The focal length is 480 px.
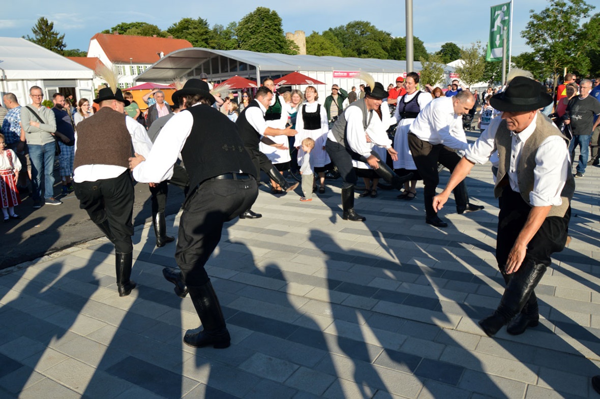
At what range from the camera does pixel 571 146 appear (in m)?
10.5

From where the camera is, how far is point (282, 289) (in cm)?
456

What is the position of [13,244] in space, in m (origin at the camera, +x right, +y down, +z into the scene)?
(-3.94, 0.62, 6.55)

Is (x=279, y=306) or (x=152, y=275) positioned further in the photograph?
(x=152, y=275)

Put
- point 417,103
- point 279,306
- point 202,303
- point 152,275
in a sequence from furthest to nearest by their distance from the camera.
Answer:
1. point 417,103
2. point 152,275
3. point 279,306
4. point 202,303

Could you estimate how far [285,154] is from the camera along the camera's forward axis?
8969 mm

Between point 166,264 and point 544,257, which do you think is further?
point 166,264

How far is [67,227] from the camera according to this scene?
24.3 ft

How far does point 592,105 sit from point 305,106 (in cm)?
594

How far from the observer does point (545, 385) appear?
2898 millimetres

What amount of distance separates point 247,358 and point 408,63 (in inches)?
315

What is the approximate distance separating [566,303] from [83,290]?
449cm

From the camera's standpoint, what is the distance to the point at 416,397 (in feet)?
9.34

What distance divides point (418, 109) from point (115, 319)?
5955 millimetres

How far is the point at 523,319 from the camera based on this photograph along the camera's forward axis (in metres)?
3.55

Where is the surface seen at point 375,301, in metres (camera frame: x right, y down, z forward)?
(0.67, 0.90, 4.19)

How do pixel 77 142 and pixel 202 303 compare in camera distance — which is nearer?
pixel 202 303

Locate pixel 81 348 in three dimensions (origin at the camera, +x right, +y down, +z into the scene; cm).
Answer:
(-168, 115, 365)

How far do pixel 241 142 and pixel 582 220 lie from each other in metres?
4.98

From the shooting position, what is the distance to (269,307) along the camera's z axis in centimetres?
420

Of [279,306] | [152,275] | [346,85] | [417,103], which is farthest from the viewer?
[346,85]

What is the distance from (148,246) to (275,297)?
8.24 ft

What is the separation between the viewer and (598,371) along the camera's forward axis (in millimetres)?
3023
